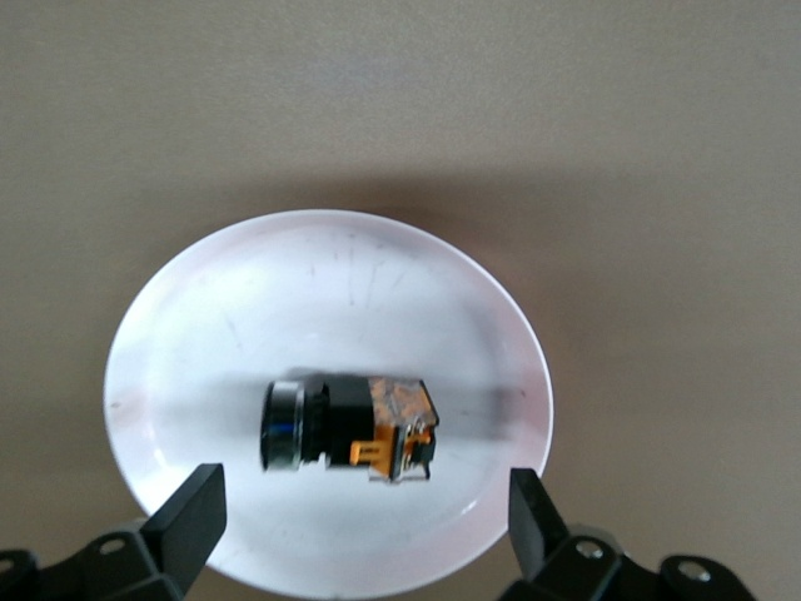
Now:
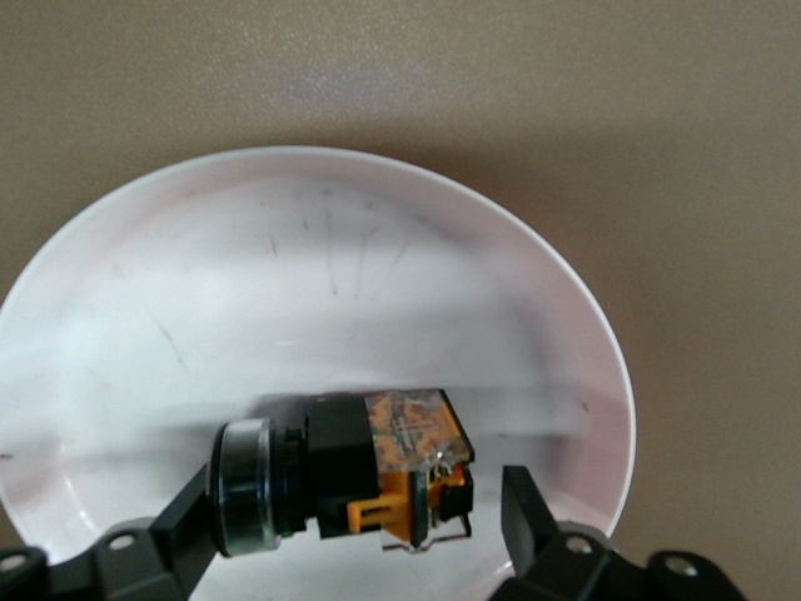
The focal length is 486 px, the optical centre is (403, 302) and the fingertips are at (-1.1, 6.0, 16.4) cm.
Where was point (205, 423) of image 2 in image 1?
[251, 387]
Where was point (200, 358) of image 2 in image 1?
[253, 343]
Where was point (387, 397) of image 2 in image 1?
[383, 380]
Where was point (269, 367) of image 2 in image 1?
[301, 351]
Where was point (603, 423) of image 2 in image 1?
[534, 406]
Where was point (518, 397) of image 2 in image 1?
[474, 383]
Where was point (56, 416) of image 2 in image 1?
[148, 380]
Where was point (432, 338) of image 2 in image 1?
[417, 339]
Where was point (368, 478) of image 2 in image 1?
[367, 428]
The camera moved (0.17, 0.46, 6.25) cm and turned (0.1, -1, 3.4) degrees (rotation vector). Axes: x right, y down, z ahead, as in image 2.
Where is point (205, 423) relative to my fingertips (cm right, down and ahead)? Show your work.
Match in image 1: (251, 387)
Lens distortion: small
Corrected for the turn = (251, 387) rotated by (-0.1, 1, -3.4) degrees = (266, 396)
Shift in x = 266 - 205 = 61 px
Pixels from centre = 266 - 403 = -137 px
Depth = (focal length * move right - pixels from centre * move ahead) / shift = (486 * 0.17 - (-137) * 6.25) / 61 = (82.62 - (-856.25)) / 61 = 938.87 / 61 = 15.4 cm
Right of the camera = (x - centre x) * depth / focal length = (205 - 403) * 15.4 / 486 = -6.3 cm
Down from the camera = (y - centre y) * depth / focal length = (423 - 302) * 15.4 / 486 = 3.8 cm
From the fingertips = (right, down, depth) - fingertips = (-6.3, 3.8, 15.4) - (-1.1, 6.0, 16.4) = (-5.2, -2.2, -1.0) cm
Is that point where the fingertips would close? no
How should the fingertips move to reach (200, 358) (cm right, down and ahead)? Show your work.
Match in image 1: (253, 343)
Lens distortion: small
Corrected for the turn = (253, 343) rotated by (-0.1, 1, -3.4) degrees = (265, 352)
Shift in x = 265 - 200 = 65 px
Pixels from centre = 265 - 403 = -138 px
Depth = (focal length * move right - pixels from centre * move ahead) / shift = (486 * 0.17 - (-138) * 6.25) / 65 = (82.62 - (-862.5)) / 65 = 945.12 / 65 = 14.5 cm
Right of the camera = (x - centre x) * depth / focal length = (200 - 403) * 14.5 / 486 = -6.1 cm
Down from the camera = (y - centre y) * depth / focal length = (358 - 302) * 14.5 / 486 = 1.7 cm
From the fingertips = (right, down, depth) - fingertips = (-6.1, 1.7, 14.5) - (-1.1, 6.0, 16.4) = (-5.0, -4.3, -1.9) cm
Is that point where the fingertips would close? no
